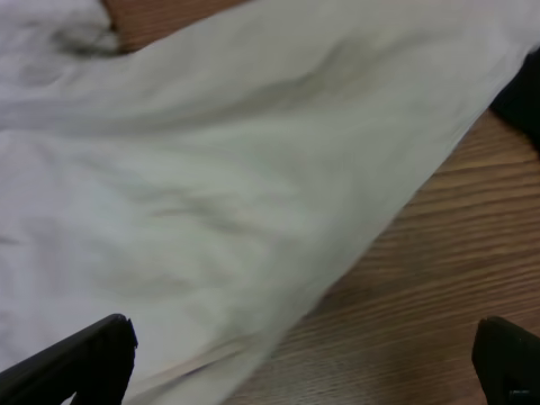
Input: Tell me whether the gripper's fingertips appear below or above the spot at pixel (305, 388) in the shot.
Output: above
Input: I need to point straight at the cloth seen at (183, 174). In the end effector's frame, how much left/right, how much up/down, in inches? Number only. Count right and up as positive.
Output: -4, -1
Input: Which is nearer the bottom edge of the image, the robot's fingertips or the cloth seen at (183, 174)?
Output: the robot's fingertips
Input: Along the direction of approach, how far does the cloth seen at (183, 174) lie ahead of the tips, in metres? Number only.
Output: 0.19
